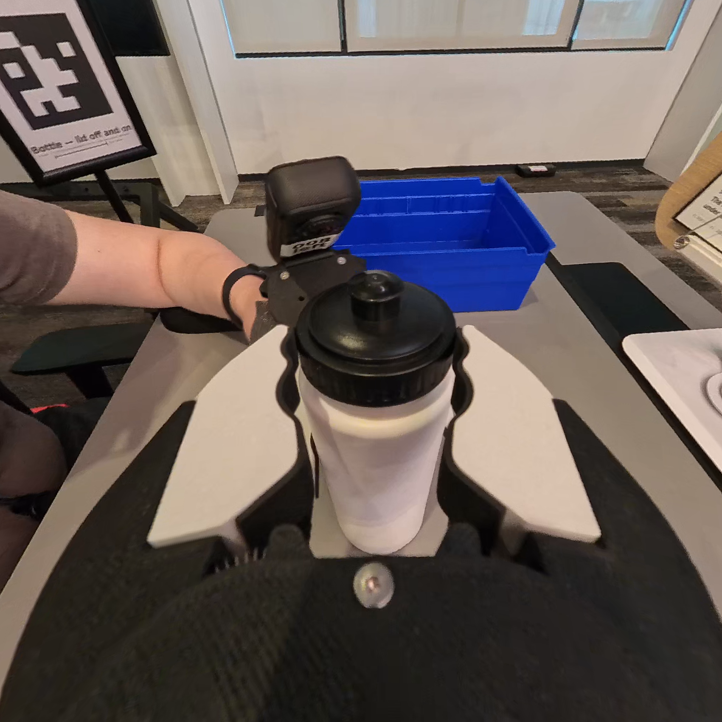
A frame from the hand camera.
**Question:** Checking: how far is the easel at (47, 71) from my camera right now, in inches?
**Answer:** About 24.7 inches from the camera.

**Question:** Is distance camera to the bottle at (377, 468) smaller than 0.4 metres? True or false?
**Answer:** true

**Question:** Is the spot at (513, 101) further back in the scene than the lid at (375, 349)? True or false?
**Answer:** true

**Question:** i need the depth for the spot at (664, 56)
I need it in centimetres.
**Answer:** Depth: 217.5 centimetres.

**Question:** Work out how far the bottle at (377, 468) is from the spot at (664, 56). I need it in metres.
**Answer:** Around 3.657 metres.

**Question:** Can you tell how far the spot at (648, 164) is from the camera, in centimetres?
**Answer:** Looks like 264.2 centimetres.

